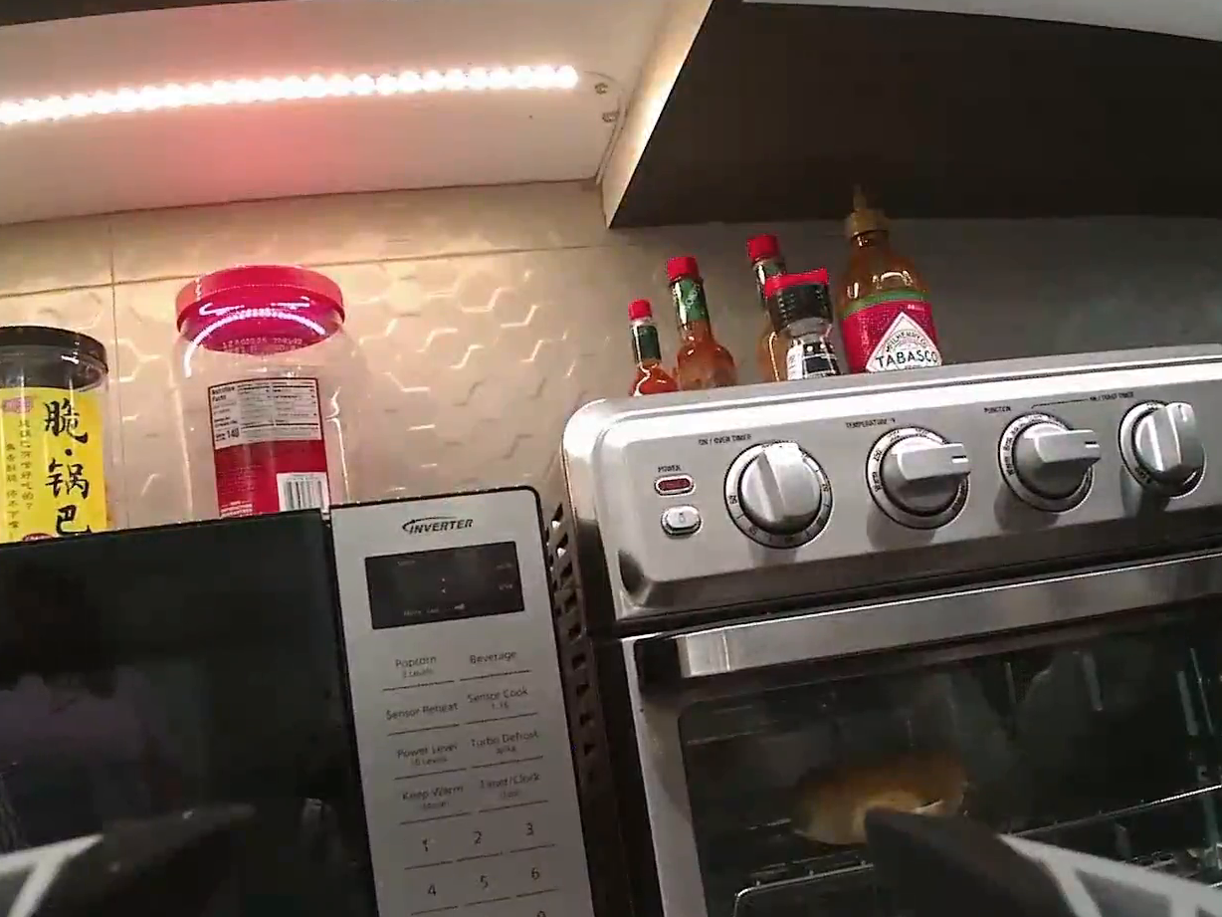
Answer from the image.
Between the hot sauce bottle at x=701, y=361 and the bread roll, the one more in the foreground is the bread roll.
